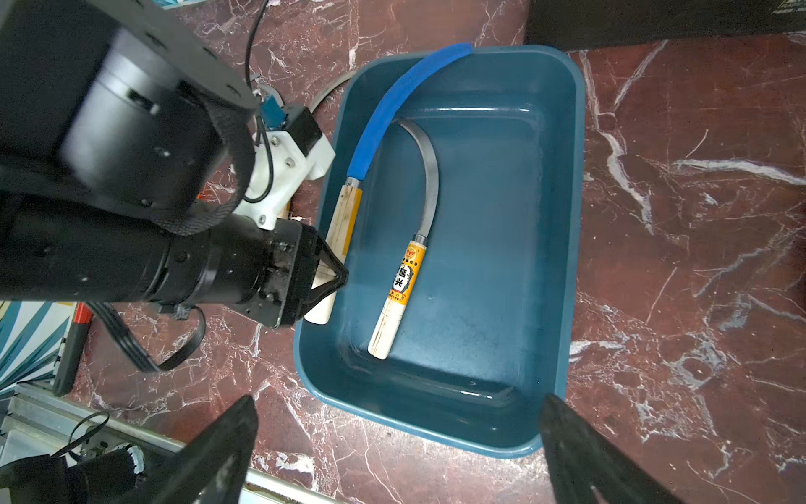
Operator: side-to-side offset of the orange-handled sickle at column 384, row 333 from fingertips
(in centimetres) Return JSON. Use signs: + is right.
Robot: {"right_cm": -1.4}
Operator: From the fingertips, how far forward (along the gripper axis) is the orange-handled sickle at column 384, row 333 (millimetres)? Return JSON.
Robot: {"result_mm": 179}
